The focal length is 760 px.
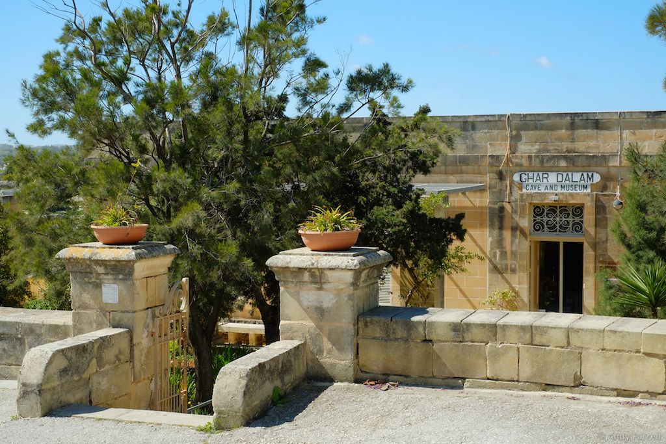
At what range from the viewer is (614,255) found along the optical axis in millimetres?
15641

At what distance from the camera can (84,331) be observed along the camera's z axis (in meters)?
6.52

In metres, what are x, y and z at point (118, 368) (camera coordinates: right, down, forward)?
(-1.77, 1.21, 6.24)

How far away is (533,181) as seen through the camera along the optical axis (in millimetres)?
16141

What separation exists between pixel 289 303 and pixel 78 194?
5125mm

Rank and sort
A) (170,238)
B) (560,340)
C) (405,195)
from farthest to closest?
(405,195) > (170,238) > (560,340)

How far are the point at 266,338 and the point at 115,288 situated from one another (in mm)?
5429

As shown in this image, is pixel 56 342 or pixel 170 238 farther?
pixel 170 238

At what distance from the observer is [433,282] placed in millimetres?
16328

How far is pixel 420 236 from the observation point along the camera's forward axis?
11.4m

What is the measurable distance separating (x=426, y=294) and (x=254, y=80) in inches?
295

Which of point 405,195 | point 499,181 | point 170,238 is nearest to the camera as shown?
point 170,238

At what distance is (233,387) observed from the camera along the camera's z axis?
4.97 metres

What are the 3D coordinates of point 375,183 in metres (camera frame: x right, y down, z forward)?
(0.66, -0.59, 11.66)

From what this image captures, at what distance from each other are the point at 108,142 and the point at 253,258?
2.47m

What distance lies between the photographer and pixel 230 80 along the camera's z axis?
10102 mm

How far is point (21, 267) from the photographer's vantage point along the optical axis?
10.3 meters

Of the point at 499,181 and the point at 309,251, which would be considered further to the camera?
the point at 499,181

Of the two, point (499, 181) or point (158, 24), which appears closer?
point (158, 24)

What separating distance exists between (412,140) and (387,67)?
1.31 m

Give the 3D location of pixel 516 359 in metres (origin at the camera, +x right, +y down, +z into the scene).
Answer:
(1.34, 1.01, 5.54)

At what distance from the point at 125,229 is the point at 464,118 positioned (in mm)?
11448

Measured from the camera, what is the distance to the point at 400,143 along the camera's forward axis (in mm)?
11328
